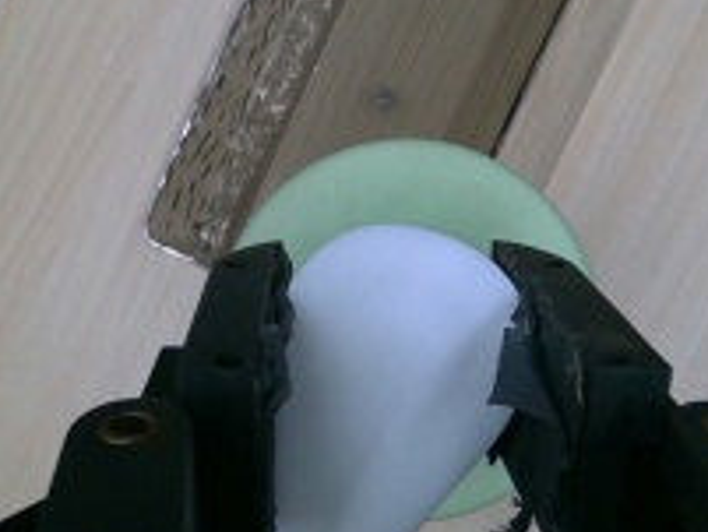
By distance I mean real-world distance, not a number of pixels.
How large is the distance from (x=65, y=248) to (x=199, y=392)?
0.453 metres

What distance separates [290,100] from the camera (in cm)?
47.1

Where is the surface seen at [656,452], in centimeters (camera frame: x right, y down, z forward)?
(3.0, 1.9, 7.8)

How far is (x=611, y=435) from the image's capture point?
7.9 centimetres

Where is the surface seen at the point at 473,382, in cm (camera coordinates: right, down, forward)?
(1.5, 1.5, 9.7)

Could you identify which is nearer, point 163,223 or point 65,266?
point 163,223

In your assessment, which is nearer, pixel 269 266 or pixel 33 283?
pixel 269 266

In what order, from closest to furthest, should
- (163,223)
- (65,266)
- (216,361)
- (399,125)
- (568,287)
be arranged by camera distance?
1. (216,361)
2. (568,287)
3. (163,223)
4. (399,125)
5. (65,266)

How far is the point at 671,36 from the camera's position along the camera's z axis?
443 millimetres

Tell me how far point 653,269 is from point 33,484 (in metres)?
0.413

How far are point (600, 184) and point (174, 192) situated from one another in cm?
24.4

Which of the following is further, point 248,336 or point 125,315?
point 125,315

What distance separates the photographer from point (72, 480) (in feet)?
0.205

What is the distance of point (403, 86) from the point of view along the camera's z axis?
46.2 cm

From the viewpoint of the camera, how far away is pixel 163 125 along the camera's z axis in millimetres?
485

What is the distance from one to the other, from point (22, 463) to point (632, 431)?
0.501 m

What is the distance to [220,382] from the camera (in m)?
0.076

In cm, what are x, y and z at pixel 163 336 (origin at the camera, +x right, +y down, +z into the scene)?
(-12.2, 4.5, 48.4)

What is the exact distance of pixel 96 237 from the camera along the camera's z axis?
491mm

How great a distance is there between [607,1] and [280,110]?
0.664ft

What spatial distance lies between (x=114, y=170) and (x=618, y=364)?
1.491 feet

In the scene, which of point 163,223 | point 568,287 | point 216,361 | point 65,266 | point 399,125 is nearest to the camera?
point 216,361

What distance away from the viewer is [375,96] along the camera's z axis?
46.5cm
